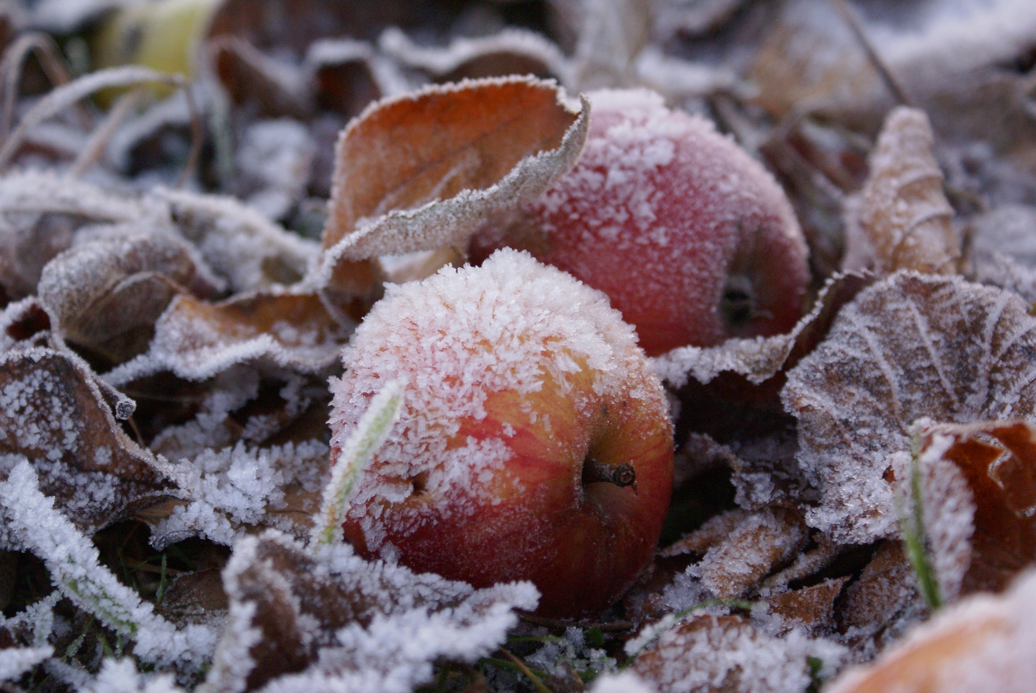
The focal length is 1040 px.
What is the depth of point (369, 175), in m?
0.237
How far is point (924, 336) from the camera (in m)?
0.213
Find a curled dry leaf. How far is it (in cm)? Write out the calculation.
Position in the image: (442, 167)
Edges: (324, 229), (583, 101)
Apparent size = √((583 - 324)² + (229 - 101)²) = 289 px
True size ≈ 6.4 cm
Depth = focal length · true size / apparent size = 1040 · 6.4 / 289 = 23.0 cm
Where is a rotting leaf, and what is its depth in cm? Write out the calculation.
Position in the image: (349, 618)
Edges: (231, 618), (532, 606)
Apparent size = √((532 - 231)² + (618 - 606)²) = 301 px
True size ≈ 4.9 cm
Depth = focal length · true size / apparent size = 1040 · 4.9 / 301 = 16.9 cm
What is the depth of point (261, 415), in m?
0.226
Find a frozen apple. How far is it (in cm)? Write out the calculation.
Position in the image: (511, 433)
Edges: (411, 284), (617, 595)
Apparent size = √((617 - 411)² + (595 - 284)²) = 373 px
True size ≈ 6.7 cm
Depth = focal length · true size / apparent size = 1040 · 6.7 / 373 = 18.7 cm
